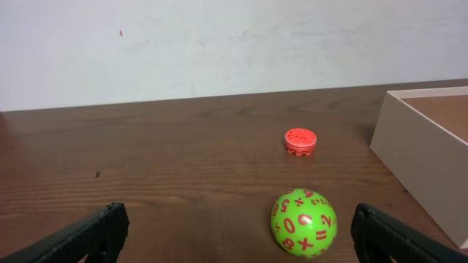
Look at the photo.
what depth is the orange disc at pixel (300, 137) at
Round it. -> 0.39 metres
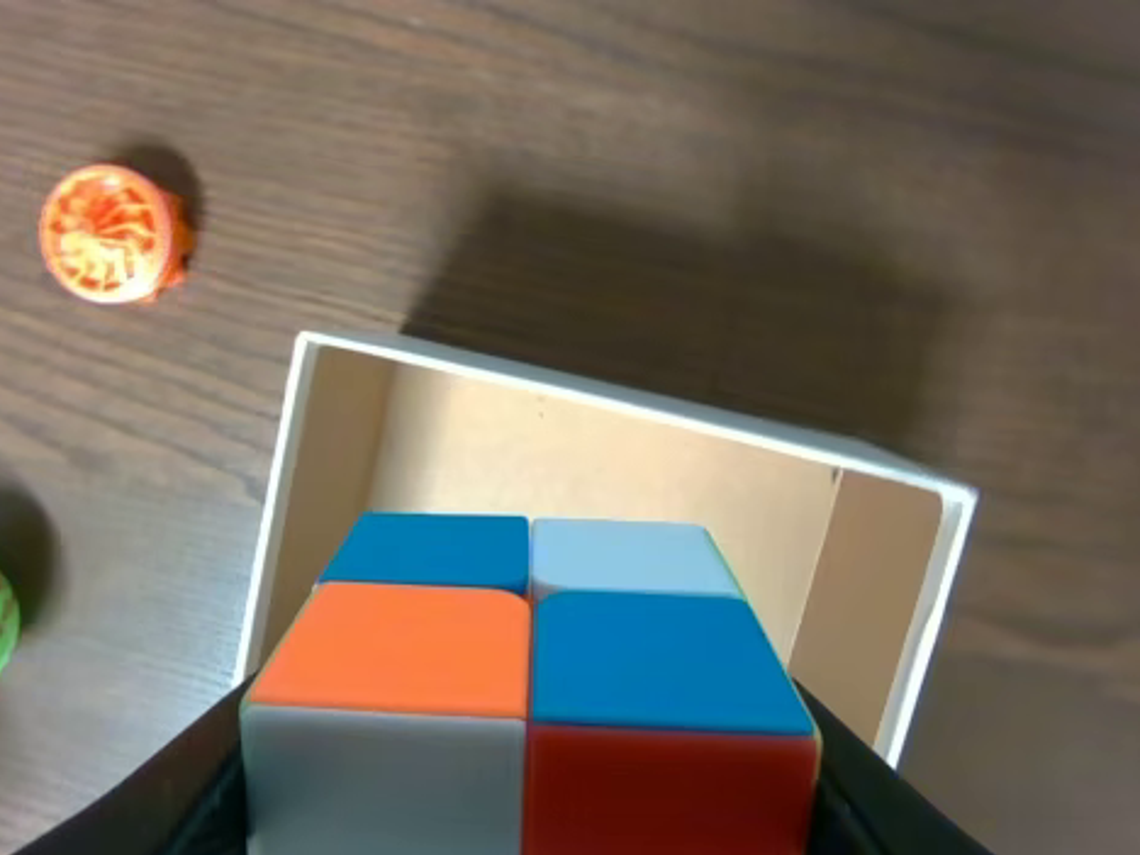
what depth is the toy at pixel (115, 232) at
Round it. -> 0.30 metres
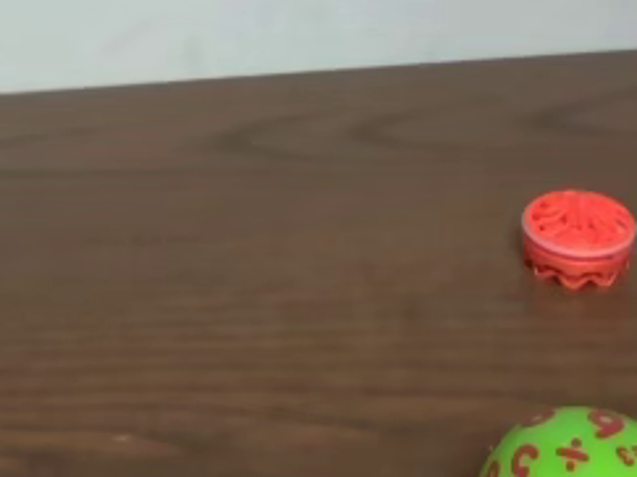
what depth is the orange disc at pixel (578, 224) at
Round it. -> 0.39 metres
